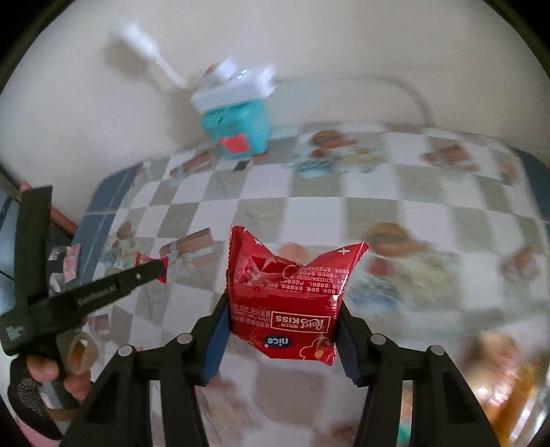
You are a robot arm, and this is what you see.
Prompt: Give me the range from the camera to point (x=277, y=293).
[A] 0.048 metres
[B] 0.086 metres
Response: B

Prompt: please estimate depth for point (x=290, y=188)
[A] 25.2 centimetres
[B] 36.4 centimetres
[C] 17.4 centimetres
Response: A

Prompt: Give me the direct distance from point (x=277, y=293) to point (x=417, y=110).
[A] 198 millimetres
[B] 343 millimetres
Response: B

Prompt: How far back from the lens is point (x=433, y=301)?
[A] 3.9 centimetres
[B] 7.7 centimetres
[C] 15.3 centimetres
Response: C

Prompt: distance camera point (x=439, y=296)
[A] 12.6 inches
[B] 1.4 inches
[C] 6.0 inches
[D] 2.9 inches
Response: C

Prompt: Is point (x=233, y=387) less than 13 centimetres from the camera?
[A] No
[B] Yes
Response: A

